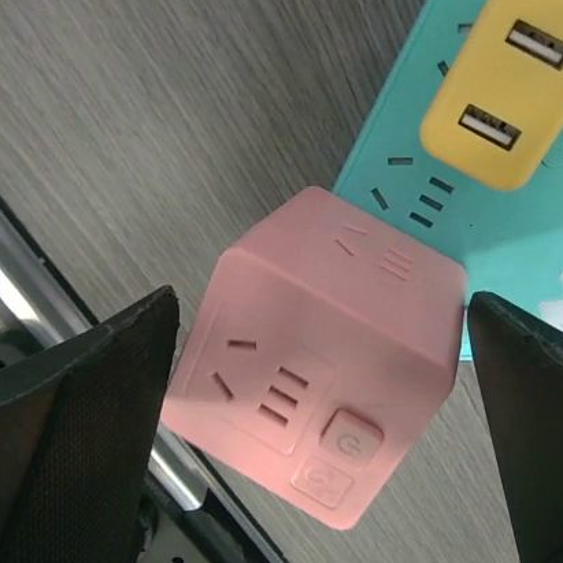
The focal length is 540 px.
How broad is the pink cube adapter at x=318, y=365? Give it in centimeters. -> Approximately 5.7 cm.
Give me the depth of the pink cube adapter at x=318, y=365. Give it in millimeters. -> Somewhere near 120 mm.
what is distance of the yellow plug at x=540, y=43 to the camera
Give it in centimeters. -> Close to 10.6 cm.
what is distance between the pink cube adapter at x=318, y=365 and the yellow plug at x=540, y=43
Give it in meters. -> I get 0.082 m.
